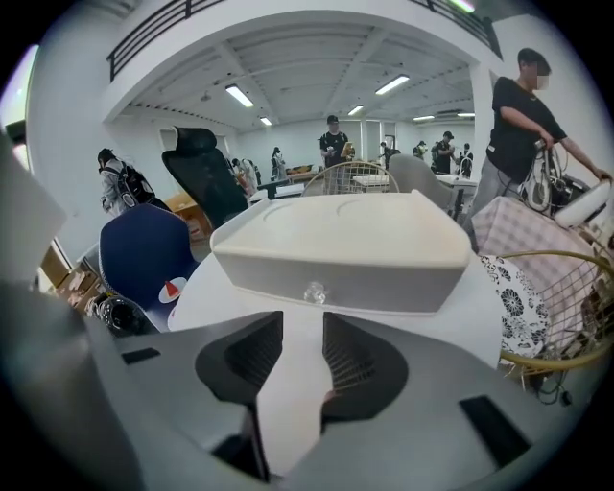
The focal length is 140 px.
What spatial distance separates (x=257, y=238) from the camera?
143mm

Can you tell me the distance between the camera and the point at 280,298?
6.12 inches

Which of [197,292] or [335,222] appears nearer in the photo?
[335,222]

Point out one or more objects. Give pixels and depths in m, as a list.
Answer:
- drawer (384, 278): 0.096 m

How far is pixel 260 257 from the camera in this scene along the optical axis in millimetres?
125

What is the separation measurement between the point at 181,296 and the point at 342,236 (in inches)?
9.89

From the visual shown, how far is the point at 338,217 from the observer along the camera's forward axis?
5.82 inches

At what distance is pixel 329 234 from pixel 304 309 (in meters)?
0.082

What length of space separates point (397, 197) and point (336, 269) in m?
0.134

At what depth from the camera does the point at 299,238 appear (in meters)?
0.129

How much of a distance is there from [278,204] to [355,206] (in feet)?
0.388

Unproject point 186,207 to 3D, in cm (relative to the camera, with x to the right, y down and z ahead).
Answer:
(-223.0, -66.5, 222.9)

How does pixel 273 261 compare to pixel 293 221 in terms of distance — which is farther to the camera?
pixel 293 221

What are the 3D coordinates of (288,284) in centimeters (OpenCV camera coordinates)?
(-1.7, 4.0, 13.6)

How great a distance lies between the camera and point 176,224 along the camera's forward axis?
0.574 meters

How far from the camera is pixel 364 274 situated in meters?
0.099

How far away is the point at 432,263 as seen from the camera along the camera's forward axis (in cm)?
9.4

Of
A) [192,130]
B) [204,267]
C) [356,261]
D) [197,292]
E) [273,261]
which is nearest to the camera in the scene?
[356,261]
